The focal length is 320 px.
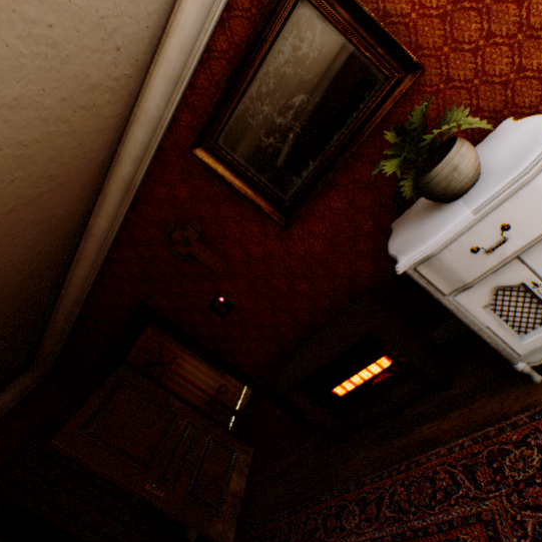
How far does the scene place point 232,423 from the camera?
5.78 meters

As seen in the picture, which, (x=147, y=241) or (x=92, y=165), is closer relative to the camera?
(x=92, y=165)

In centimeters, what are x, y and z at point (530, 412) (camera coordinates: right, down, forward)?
(155, 84, 183)

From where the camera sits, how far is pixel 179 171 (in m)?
2.71

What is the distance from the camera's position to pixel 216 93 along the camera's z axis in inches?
92.3

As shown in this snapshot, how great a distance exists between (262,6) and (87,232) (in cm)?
237

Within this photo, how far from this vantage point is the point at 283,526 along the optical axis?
2989 millimetres

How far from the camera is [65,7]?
58.3 inches

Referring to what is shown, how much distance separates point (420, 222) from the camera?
6.39 ft

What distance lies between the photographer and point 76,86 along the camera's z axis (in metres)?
1.84

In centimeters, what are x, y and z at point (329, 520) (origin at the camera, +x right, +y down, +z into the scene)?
(48, 206, 258)

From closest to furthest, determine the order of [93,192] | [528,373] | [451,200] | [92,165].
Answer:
[451,200] → [528,373] → [92,165] → [93,192]

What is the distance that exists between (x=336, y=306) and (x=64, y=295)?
2.96 metres

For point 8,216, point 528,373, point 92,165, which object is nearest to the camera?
point 528,373

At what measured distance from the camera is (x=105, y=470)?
11.0ft

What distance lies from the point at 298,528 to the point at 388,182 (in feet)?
10.00

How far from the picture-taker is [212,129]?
8.02ft

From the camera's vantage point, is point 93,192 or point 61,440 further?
point 61,440

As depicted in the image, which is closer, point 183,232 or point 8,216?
point 8,216

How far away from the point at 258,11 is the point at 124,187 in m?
1.69

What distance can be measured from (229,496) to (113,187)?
378cm

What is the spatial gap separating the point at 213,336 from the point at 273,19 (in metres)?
2.81

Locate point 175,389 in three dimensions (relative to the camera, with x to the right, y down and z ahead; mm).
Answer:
(-1645, 2059, 5593)
